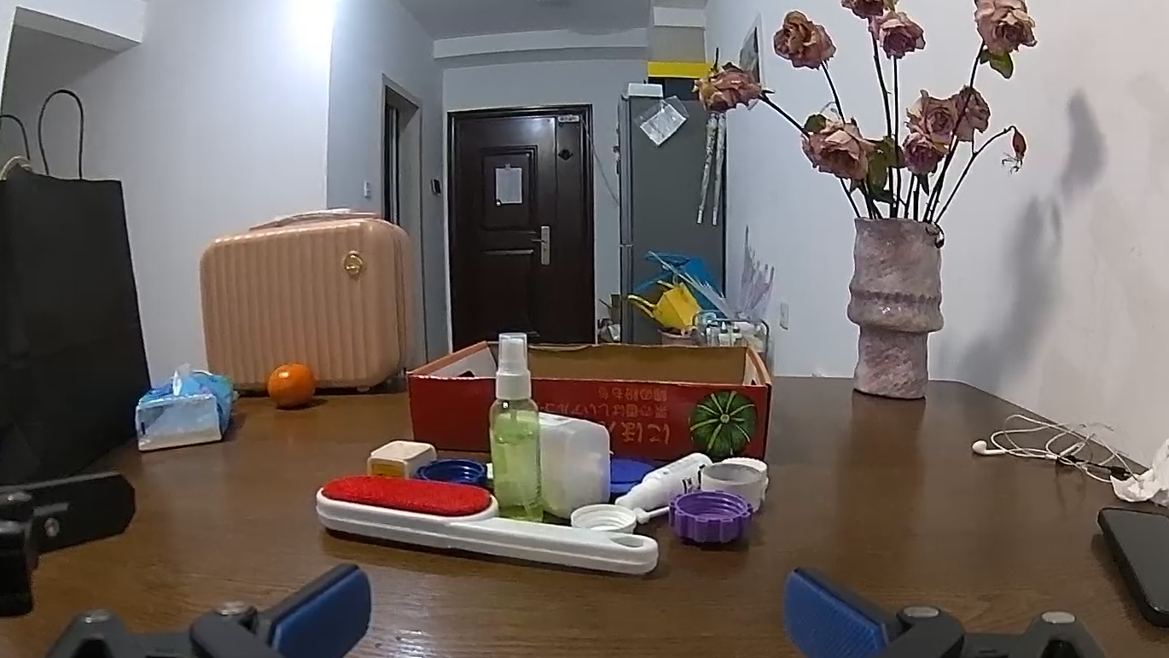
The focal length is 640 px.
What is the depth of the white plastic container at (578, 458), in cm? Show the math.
Actual size ≈ 4.8 cm
Edge pixels: (540, 465), (609, 465)
Size in the image = 609 - 540 = 69 px
Depth = focal length * actual size / size in the image = 640 * 4.8 / 69 = 44.5 cm
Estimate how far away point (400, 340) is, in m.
0.870
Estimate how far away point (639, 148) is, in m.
3.173
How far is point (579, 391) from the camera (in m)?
0.554
